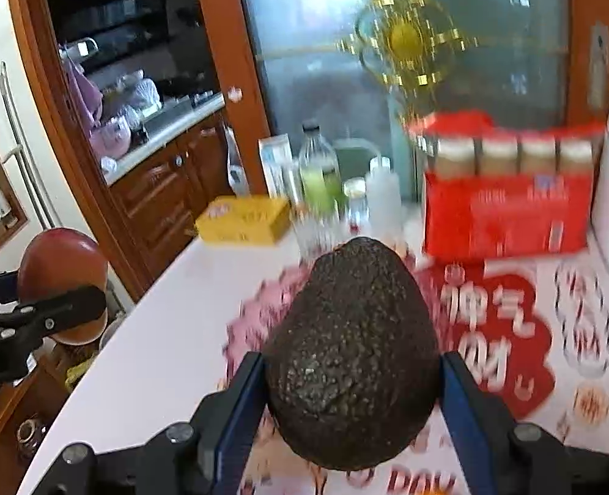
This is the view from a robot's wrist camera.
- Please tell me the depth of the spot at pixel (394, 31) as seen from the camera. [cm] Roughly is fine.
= 57
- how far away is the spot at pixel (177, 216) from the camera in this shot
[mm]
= 1716
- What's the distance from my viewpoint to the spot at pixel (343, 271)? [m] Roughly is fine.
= 0.12
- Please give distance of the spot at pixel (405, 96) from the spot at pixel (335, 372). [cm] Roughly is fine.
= 65
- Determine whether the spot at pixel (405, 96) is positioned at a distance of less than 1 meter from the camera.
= yes
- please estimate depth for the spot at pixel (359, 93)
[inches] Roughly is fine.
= 27
